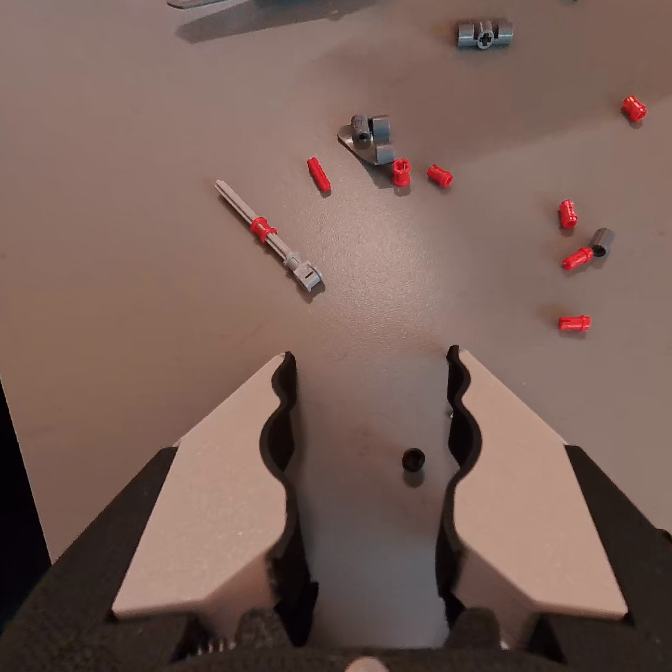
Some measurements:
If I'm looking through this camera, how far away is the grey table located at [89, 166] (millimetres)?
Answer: 207 mm
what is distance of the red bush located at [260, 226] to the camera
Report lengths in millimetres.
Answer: 175 mm
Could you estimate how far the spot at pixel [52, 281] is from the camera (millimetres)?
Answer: 186 mm
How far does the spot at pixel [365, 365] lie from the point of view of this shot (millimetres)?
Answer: 155 mm
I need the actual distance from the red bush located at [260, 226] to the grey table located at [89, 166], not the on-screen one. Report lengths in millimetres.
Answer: 89 mm
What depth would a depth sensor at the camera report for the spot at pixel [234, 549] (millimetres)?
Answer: 66 mm
